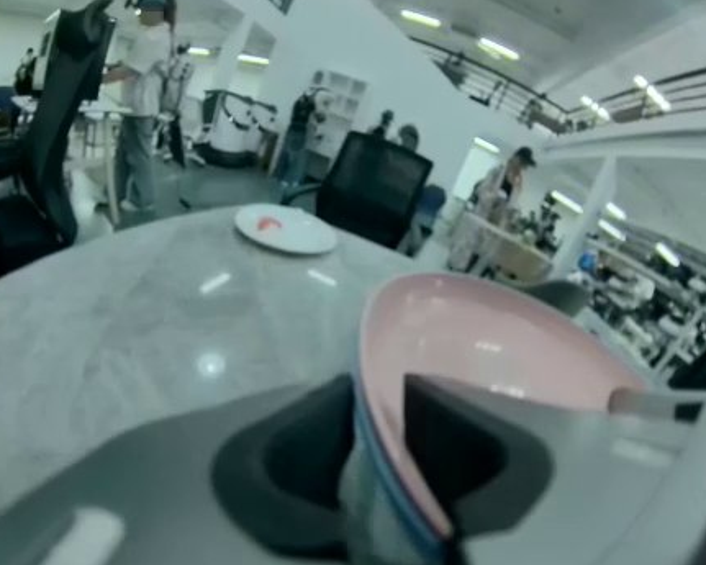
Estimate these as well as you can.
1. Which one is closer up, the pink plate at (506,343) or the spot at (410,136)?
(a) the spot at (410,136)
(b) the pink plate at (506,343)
b
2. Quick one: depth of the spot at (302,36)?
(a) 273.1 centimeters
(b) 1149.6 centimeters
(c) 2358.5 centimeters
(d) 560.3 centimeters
a
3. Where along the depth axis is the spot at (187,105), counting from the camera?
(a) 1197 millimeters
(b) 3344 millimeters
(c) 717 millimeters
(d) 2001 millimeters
d
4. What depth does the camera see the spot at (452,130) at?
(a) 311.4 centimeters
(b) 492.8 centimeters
a
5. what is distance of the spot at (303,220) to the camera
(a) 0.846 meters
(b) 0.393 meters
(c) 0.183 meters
b
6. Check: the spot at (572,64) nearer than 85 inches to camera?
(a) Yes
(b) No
b
